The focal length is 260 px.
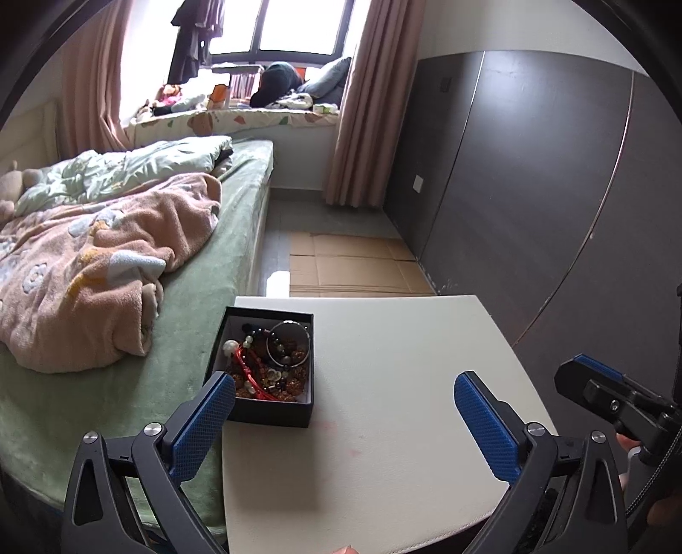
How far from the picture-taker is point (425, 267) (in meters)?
1.279

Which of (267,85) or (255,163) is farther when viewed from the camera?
(267,85)

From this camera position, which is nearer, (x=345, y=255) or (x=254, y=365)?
(x=254, y=365)

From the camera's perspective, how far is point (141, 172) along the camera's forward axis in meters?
0.562

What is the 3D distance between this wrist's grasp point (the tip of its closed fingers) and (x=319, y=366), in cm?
18.6

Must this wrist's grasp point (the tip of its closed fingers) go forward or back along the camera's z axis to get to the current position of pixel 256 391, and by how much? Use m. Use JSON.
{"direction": "forward", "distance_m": 0.097}

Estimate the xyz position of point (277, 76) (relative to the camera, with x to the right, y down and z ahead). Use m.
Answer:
(-0.462, -1.546, 1.311)

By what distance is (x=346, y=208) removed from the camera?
1.745 meters

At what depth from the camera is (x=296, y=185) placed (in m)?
1.646

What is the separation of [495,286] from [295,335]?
0.788m

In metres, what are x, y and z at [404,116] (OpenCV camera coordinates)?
(0.398, -1.175, 1.388)

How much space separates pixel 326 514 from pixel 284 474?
0.185 ft

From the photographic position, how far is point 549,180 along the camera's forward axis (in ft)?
1.755

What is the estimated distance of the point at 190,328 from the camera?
1.007ft

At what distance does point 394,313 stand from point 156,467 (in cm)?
37.6

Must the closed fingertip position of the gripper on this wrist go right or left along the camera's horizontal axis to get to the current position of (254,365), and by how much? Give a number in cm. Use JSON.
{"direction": "left", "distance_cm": 9.2}

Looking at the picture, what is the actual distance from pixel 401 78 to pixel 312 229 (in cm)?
109.1

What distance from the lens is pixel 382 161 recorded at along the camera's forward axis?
1499 millimetres

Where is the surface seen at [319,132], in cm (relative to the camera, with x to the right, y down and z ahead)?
(-14.6, -102.8, 140.9)

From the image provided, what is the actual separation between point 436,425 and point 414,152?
1480mm

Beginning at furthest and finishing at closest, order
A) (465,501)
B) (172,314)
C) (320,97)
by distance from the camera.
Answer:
(320,97) > (172,314) > (465,501)

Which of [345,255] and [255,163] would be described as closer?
[255,163]

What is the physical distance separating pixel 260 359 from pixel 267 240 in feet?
3.706

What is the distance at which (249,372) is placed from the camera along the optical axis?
0.778 feet

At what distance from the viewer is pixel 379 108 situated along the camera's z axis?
124.1cm

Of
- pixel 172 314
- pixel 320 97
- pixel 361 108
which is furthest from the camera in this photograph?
pixel 320 97

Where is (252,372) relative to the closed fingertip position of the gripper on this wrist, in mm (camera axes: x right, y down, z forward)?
(-92, 42, 119)
